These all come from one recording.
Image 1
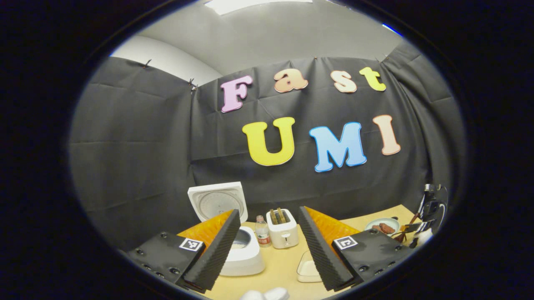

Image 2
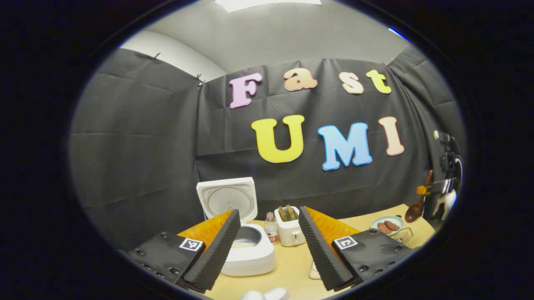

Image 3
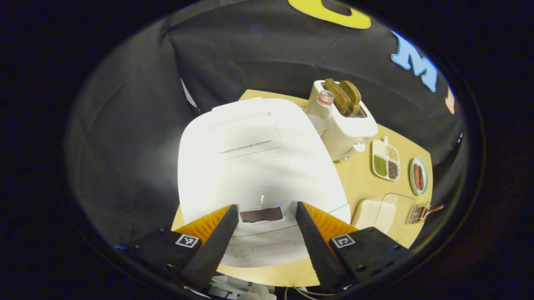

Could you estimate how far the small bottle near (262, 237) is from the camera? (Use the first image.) 52.3 centimetres.
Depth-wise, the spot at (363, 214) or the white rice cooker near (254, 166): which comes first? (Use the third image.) The white rice cooker near (254, 166).
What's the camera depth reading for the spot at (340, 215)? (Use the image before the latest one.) 71.7 centimetres.
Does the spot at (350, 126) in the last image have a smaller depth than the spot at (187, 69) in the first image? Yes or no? Yes.
